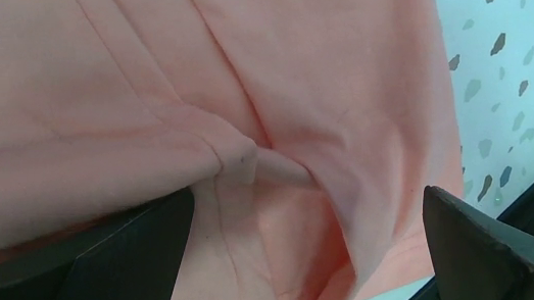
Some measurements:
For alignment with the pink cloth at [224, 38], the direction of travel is left.
